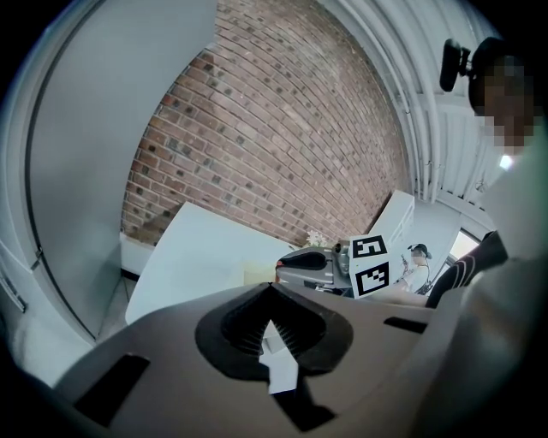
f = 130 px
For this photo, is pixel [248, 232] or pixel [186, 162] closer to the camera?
The nearer one is pixel [186, 162].
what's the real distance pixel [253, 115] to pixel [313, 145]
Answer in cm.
40.7 centimetres
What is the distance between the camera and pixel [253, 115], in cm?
Estimated at 54.3 centimetres.
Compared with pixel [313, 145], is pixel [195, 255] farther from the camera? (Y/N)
N
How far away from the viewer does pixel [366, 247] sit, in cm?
Its depth is about 17.1 centimetres.
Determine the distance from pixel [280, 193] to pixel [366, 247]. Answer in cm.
That's roughly 66.3 centimetres.
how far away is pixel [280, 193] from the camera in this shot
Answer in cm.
About 79.6 centimetres.
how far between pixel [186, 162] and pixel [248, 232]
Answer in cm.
Around 50.4 centimetres, point to point.
